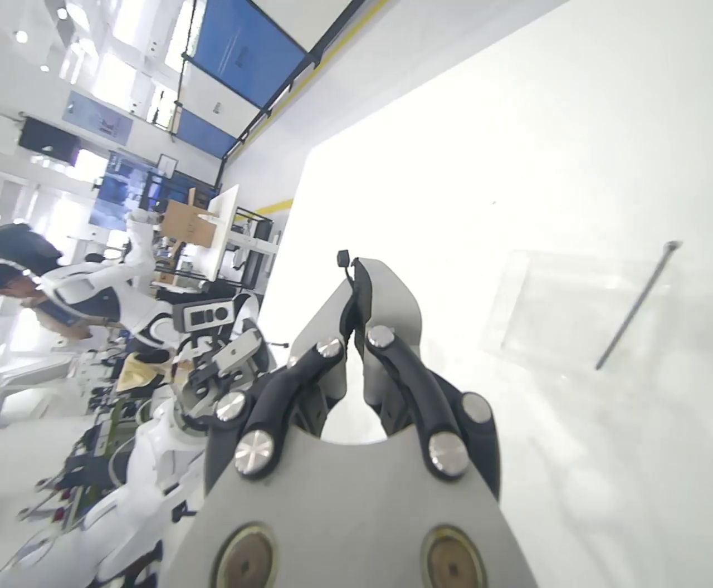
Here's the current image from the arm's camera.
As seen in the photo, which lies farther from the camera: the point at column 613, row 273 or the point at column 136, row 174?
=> I think the point at column 136, row 174.
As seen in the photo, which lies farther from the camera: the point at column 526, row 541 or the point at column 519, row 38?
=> I think the point at column 519, row 38.
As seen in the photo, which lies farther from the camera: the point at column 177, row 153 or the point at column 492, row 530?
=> I think the point at column 177, row 153.
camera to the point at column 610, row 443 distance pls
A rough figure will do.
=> Around 177 millimeters.
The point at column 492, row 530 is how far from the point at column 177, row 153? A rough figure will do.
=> They're about 5477 millimeters apart.
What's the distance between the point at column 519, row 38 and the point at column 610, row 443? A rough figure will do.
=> They're about 425 millimeters apart.
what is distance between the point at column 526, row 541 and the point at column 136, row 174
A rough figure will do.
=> I get 5479 millimeters.
